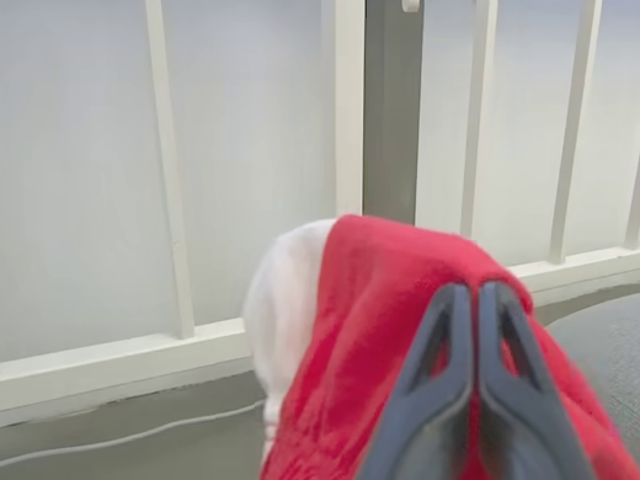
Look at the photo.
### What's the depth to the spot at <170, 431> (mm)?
approximately 888 millimeters

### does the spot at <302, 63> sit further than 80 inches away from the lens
no

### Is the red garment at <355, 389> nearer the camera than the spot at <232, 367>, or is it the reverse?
the red garment at <355, 389>

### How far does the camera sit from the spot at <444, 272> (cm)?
approximately 10.4 centimeters

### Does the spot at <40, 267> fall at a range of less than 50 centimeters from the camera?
no

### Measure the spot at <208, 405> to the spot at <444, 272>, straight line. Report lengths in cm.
approximately 89.4 centimeters

